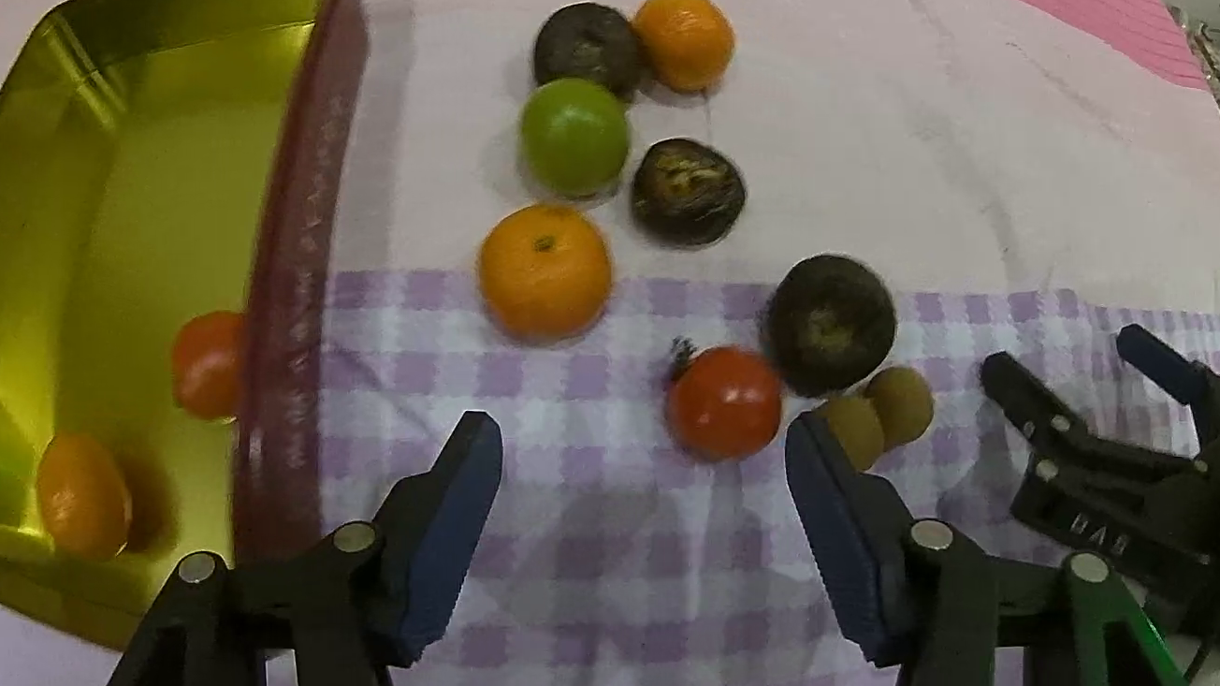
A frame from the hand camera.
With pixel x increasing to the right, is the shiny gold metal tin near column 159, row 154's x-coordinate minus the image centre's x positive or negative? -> negative
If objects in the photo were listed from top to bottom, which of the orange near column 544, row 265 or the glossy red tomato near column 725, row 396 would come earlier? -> the orange
